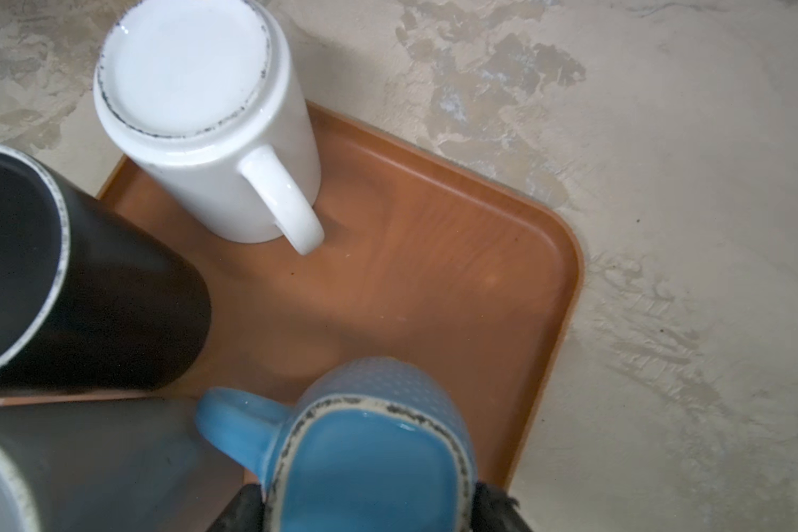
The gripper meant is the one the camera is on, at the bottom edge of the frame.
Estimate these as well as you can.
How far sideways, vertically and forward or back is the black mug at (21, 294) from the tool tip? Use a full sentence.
The fingertips need to go 10.7 centimetres to the left, 4.0 centimetres up and 4.1 centimetres forward.
